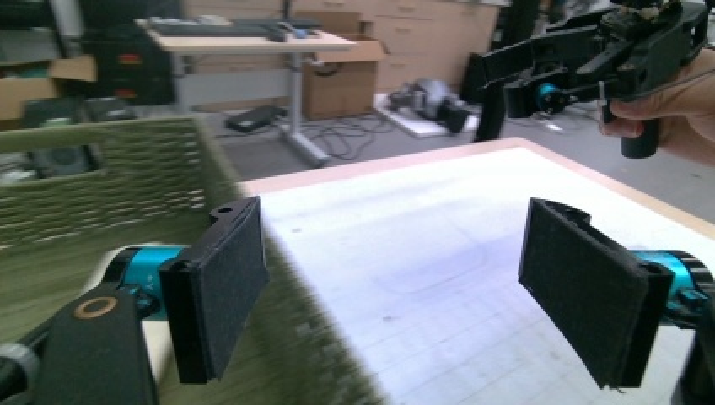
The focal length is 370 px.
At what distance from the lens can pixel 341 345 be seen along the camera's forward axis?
0.158m

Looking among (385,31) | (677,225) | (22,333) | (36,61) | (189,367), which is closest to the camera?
(189,367)

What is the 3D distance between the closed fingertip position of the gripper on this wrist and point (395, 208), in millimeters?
379

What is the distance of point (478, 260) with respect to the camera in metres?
0.413

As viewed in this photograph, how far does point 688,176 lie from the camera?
2.334 meters

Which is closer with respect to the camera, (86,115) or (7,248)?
(7,248)

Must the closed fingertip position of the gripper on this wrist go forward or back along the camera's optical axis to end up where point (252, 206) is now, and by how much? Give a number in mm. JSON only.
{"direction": "back", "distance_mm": 20}

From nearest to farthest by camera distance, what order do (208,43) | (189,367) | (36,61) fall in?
(189,367), (208,43), (36,61)

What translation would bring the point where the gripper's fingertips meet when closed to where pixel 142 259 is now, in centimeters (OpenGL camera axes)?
(-5.5, -0.4, 3.7)

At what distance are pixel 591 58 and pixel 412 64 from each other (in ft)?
9.895

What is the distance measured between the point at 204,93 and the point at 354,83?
1091 millimetres

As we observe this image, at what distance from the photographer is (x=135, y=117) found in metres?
1.468

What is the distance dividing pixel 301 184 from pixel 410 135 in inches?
80.33

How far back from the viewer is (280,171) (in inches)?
74.14

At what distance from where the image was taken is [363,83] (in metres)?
2.586

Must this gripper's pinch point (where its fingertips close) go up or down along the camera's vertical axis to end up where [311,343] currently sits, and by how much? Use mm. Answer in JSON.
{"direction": "down", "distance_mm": 63}

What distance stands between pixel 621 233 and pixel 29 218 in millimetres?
684

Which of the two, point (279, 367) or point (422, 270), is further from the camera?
point (422, 270)

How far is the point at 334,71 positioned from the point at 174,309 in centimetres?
252.6

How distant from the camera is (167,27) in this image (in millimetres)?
1399

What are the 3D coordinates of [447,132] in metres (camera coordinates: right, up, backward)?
(0.620, 0.484, -2.527)

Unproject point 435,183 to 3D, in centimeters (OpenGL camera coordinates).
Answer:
(12.0, 3.0, -56.4)

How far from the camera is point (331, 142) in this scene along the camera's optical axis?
7.384 feet

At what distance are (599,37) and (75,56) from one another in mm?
2961

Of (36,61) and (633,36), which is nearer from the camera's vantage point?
(633,36)

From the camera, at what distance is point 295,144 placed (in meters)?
2.099

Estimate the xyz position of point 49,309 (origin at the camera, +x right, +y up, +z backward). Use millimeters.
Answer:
(-250, -87, -295)
